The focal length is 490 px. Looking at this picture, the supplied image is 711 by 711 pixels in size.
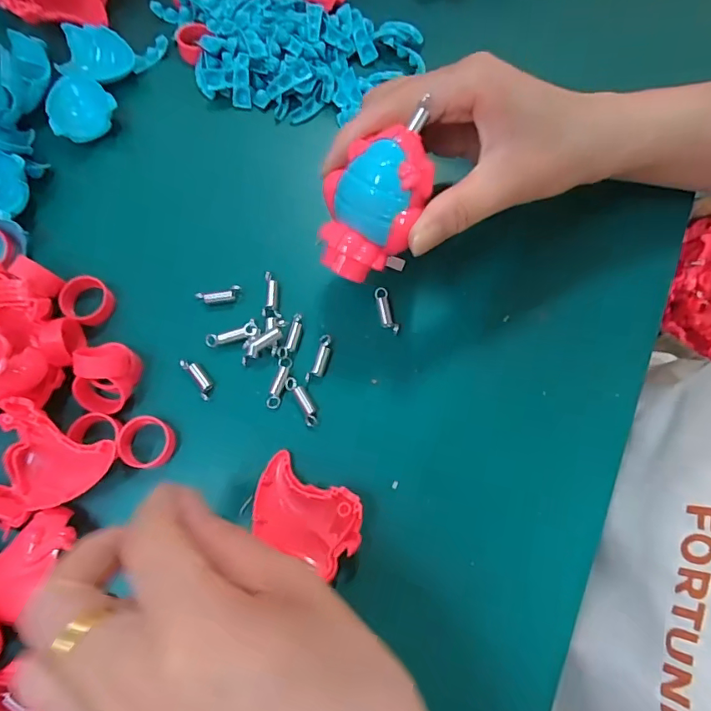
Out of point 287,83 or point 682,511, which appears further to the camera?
point 287,83

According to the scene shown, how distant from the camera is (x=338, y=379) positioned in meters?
0.265

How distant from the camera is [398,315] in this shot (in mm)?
273

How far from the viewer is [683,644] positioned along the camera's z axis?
0.181 m

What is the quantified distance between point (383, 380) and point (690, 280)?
77.0 cm

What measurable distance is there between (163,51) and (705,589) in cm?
41.1

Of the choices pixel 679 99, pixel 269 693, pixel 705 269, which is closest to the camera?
pixel 269 693

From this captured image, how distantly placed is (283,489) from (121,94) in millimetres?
276

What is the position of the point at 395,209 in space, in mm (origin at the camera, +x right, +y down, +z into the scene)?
(17, -64, 212)

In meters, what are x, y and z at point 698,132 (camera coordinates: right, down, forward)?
(0.170, -0.110, 0.241)

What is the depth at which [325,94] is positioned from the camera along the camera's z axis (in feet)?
1.017

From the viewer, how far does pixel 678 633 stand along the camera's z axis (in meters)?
0.185

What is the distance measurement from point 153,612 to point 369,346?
16.9 cm

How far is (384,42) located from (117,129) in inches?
7.20

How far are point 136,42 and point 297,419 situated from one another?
0.314 m

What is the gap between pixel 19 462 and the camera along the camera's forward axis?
24.6 cm

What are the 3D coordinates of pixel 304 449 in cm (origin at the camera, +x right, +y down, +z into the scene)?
(-2.7, 4.9, 25.6)

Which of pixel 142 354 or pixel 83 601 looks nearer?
pixel 83 601

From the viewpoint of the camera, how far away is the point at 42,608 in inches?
5.35

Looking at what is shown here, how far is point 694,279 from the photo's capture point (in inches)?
31.52

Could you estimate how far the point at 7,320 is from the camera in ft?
0.806

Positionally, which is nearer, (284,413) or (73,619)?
(73,619)

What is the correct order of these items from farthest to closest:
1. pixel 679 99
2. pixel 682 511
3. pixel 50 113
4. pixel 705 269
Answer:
pixel 705 269 → pixel 50 113 → pixel 679 99 → pixel 682 511
